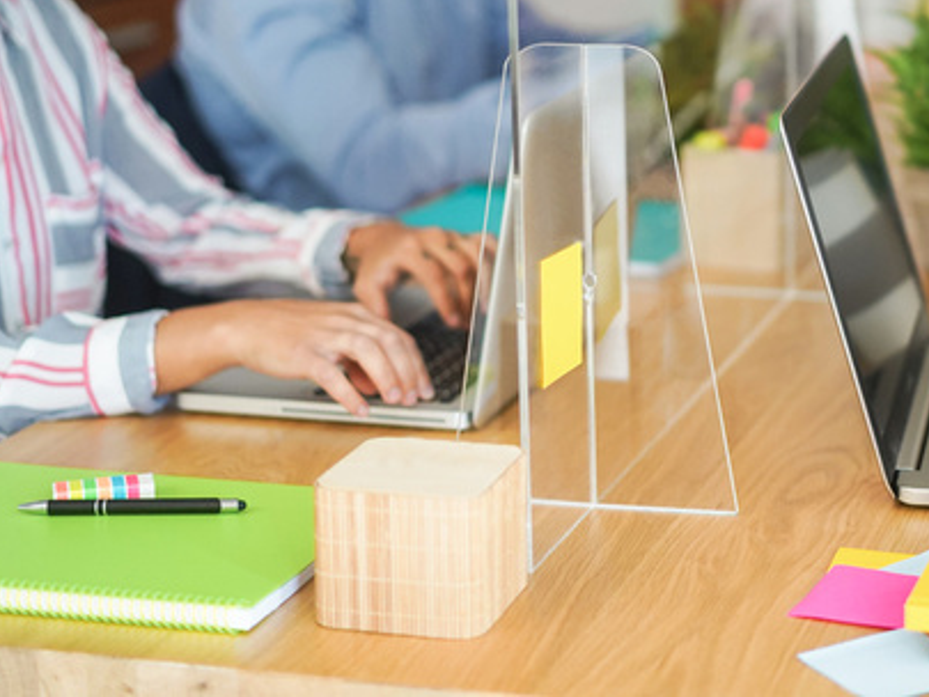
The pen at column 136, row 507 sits 1.6 meters from the camera.
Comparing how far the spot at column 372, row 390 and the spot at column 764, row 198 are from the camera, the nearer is the spot at column 372, row 390.
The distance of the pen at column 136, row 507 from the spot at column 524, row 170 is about 0.3 meters.
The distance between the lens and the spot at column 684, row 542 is 1.6 meters.
